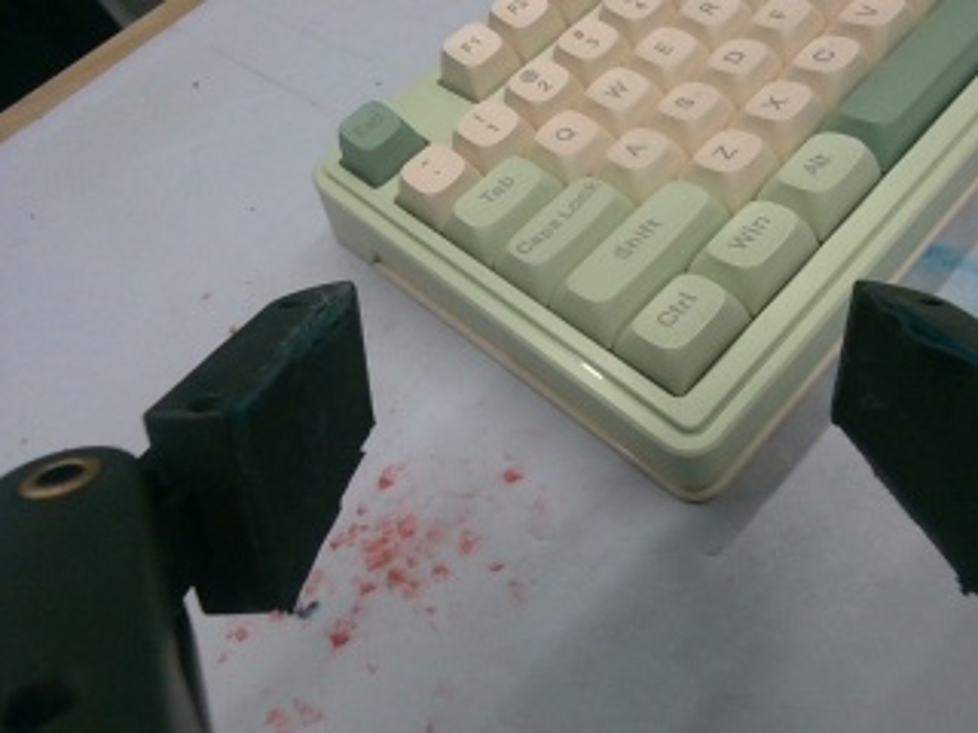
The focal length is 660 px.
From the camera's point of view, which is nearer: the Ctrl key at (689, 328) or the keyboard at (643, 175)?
the Ctrl key
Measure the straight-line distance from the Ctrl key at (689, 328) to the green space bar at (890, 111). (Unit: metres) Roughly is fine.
around 0.07 m
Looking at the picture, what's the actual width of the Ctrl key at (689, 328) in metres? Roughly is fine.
around 0.02 m
